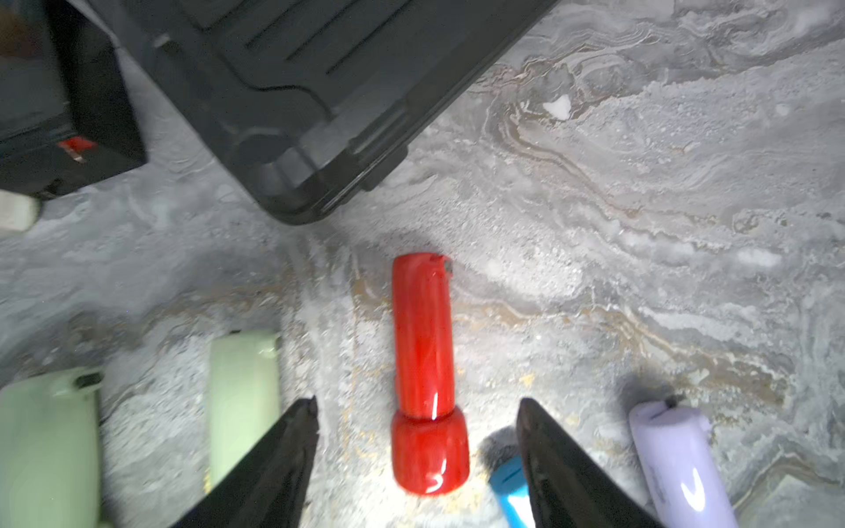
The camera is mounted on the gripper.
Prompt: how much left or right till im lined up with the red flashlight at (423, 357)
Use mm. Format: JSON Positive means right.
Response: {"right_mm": 4}

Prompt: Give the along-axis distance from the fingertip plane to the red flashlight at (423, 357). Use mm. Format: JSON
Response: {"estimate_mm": 61}

